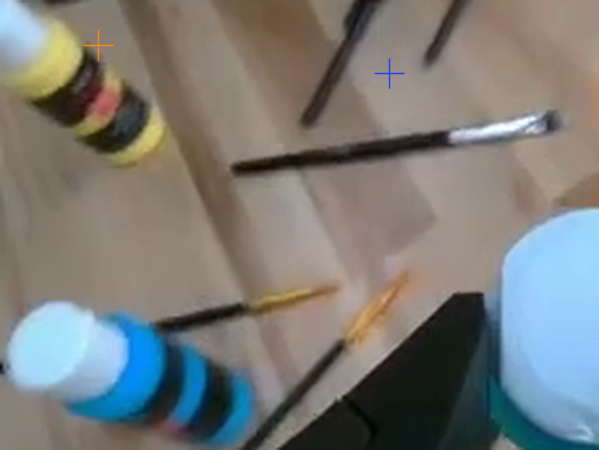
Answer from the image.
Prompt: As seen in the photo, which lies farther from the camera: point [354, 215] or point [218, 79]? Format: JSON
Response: {"result": "point [218, 79]"}

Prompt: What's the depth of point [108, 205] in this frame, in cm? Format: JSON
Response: {"result_cm": 42.8}

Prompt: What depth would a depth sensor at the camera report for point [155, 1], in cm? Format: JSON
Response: {"result_cm": 47.2}

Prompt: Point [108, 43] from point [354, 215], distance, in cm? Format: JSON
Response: {"result_cm": 18.0}

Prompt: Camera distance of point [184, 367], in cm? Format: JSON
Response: {"result_cm": 31.8}

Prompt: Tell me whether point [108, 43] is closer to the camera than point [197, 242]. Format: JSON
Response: {"result": false}

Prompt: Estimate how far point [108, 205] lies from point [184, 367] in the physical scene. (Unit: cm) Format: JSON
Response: {"result_cm": 13.4}

